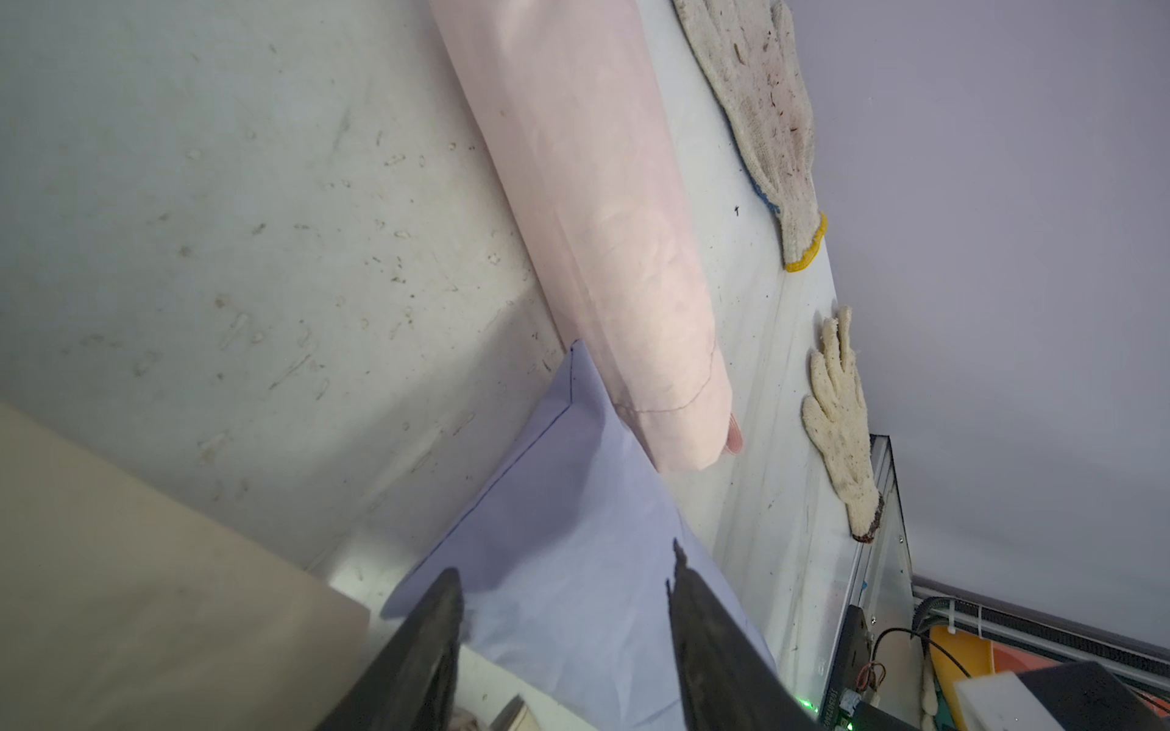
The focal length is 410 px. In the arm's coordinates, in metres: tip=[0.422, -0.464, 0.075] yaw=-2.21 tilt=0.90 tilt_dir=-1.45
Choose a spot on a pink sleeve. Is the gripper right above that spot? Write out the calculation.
Pink sleeve: pixel (589, 221)
Going straight down, the gripper lands at: (477, 542)
Error right in the picture ~ 0.009 m
Error up in the picture ~ 0.087 m
Picture right, in the arm's axes = (cos(yaw), sin(yaw)) = (cos(-2.21), sin(-2.21)) = (-0.597, -0.803)
Picture up, in the arm's axes = (-sin(yaw), cos(yaw)) = (0.803, -0.597)
Move = error right * picture right + error up * picture up = 0.009 * (-0.597, -0.803) + 0.087 * (0.803, -0.597) = (0.064, -0.059) m
Target = tip + move = (0.422, -0.464) + (0.064, -0.059) = (0.486, -0.523) m
Distance to move = sqrt(0.064**2 + (-0.059)**2) = 0.087 m
Lined up (within 0.02 m)? 0.087 >= 0.02, so no
